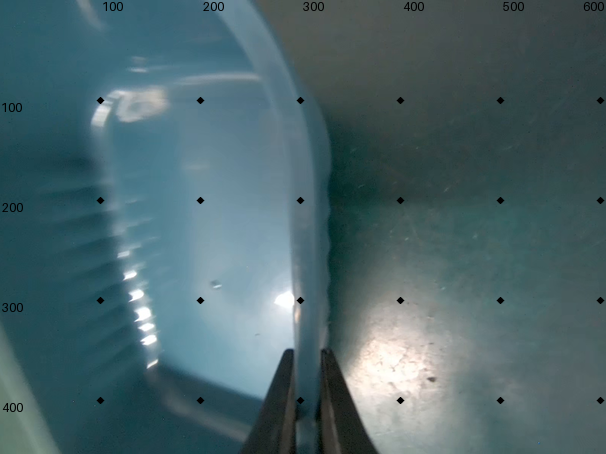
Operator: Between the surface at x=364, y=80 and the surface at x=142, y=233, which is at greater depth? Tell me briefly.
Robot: I'd go with the surface at x=142, y=233.
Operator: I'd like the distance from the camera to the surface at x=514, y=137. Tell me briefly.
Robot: The depth is 115 mm.
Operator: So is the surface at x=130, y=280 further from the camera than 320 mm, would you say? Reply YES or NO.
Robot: NO
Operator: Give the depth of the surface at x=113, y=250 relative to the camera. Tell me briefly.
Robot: Roughly 178 mm.
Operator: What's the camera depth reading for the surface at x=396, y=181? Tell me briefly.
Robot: Depth: 134 mm.
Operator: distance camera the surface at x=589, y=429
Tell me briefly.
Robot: That's 125 mm.
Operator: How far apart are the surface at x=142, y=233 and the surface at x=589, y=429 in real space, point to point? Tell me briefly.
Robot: Around 266 mm.
